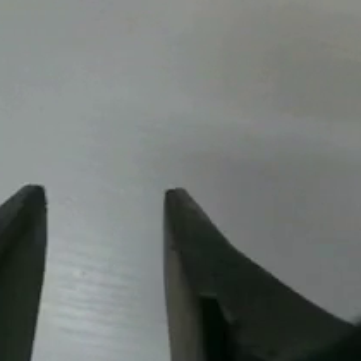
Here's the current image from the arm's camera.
distance camera the spot at pixel (x=312, y=146)
In mm, please.
The camera is separated from the spot at pixel (x=312, y=146) by 276 millimeters.

camera to the spot at pixel (x=107, y=64) distance pls
In mm, please.
The depth of the spot at pixel (x=107, y=64) is 250 millimeters.

What's the z-distance of the spot at pixel (x=344, y=123) from the camera? In mm, please.
From the viewpoint of this photo, the spot at pixel (x=344, y=123) is 276 millimeters away.

Based on this photo, what's the distance between the spot at pixel (x=60, y=231) and the spot at pixel (x=205, y=140)? In mm, please.
Taking depth into account, the spot at pixel (x=60, y=231) and the spot at pixel (x=205, y=140) are 67 millimeters apart.

what depth is the spot at pixel (x=60, y=231) at
In mm, please.
The spot at pixel (x=60, y=231) is at a depth of 264 millimeters.

Work out how far the spot at pixel (x=310, y=172) is from the camera's viewpoint. In mm, please.
Seen from the camera, the spot at pixel (x=310, y=172) lies at a depth of 278 millimeters.

Roughly how far is the spot at pixel (x=305, y=260) from the spot at pixel (x=312, y=146) in the actual scene? In mm, please.
Measured point to point, the spot at pixel (x=305, y=260) and the spot at pixel (x=312, y=146) are 48 millimeters apart.

What distance separates the spot at pixel (x=305, y=260) from the camera? In mm, please.
Measured from the camera, the spot at pixel (x=305, y=260) is 288 millimeters away.

